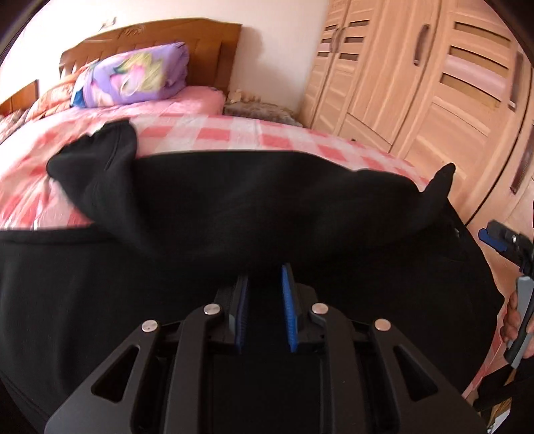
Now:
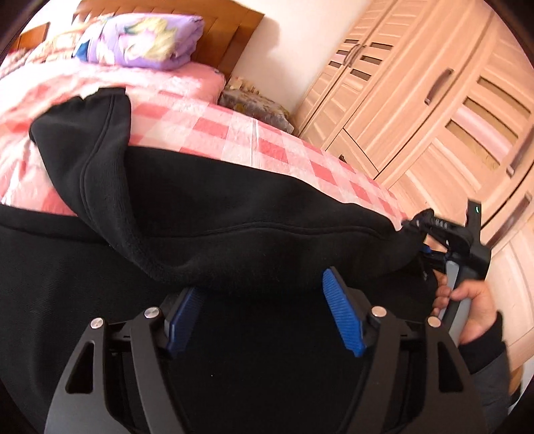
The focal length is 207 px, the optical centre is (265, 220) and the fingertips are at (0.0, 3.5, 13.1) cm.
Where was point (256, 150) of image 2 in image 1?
[260, 144]
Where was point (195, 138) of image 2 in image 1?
[200, 145]
